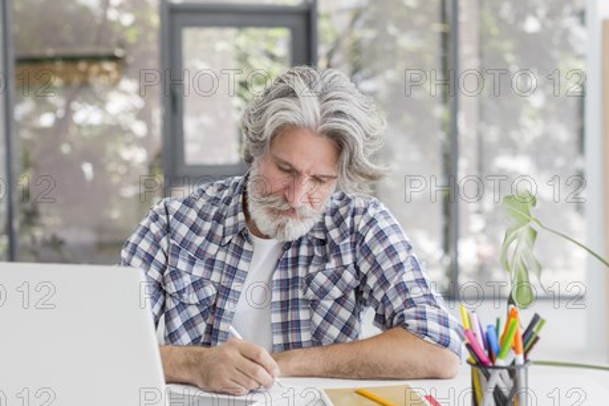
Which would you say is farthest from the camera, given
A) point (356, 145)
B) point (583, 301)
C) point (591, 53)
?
point (583, 301)

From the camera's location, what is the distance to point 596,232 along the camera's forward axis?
165 inches

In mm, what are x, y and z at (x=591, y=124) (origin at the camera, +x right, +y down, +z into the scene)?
(1301, -358, 4196)

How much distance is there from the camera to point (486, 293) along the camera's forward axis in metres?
5.31

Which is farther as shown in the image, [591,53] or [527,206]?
[591,53]

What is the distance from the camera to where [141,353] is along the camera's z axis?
1.21 meters

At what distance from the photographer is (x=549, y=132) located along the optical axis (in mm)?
5471

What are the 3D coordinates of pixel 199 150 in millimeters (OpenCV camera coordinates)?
(-625, -312, 5411)

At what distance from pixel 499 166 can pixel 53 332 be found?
14.8ft

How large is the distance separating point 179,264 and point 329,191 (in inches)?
15.9

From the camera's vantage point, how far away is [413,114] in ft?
18.1

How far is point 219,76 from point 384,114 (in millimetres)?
1007

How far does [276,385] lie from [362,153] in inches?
26.8

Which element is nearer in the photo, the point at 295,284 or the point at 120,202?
the point at 295,284

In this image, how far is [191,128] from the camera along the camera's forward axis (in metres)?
5.40

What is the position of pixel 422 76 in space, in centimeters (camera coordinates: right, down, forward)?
(70, -76, 548)

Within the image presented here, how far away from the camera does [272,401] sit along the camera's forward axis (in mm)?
1556

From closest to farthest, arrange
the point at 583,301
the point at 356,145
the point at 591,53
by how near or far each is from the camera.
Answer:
the point at 356,145 → the point at 591,53 → the point at 583,301

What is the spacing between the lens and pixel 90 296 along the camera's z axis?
122 cm

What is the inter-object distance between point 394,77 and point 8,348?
4.49 metres

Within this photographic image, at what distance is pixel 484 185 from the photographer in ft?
17.9

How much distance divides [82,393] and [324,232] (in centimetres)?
101

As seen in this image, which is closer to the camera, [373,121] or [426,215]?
[373,121]
